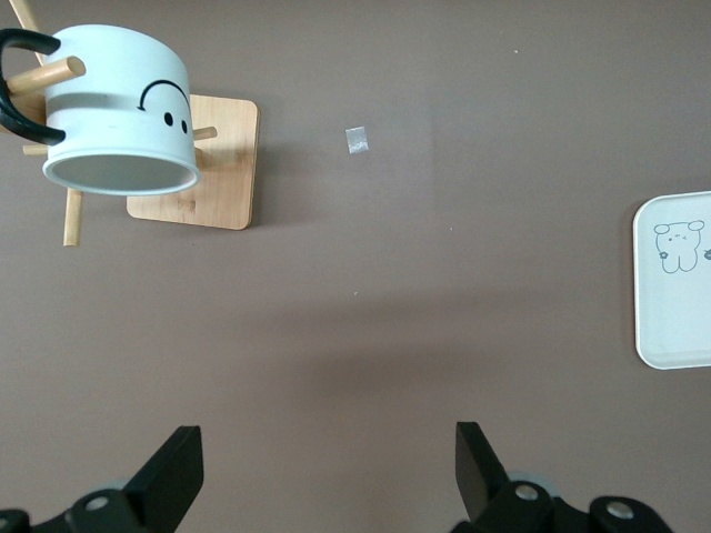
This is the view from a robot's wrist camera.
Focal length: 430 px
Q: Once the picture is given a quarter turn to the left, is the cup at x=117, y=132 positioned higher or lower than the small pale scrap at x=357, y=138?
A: Lower
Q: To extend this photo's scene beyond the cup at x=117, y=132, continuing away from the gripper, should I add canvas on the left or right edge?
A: Left
